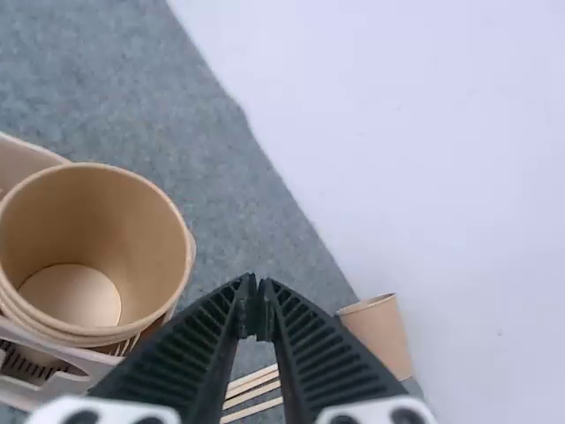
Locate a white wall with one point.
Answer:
(424, 132)

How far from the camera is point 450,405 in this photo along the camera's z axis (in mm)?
492

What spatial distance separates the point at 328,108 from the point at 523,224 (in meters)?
0.244

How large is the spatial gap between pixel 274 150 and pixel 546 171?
31.6 cm

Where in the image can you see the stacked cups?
(89, 256)

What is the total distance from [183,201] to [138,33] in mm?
258

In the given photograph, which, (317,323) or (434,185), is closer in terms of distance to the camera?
(317,323)

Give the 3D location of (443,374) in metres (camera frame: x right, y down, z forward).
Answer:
(0.198, 0.201, 0.487)

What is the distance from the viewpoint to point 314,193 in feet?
1.743

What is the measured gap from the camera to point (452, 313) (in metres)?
0.463

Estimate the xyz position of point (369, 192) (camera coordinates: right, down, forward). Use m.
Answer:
(0.109, -0.020, 0.484)

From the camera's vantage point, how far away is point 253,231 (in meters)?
0.472

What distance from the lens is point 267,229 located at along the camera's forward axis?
48.7 centimetres

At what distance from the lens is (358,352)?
0.092 meters

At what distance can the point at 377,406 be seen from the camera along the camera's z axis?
74 millimetres

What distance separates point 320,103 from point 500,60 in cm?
19.4

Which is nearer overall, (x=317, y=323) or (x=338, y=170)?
(x=317, y=323)

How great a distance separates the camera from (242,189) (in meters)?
0.499
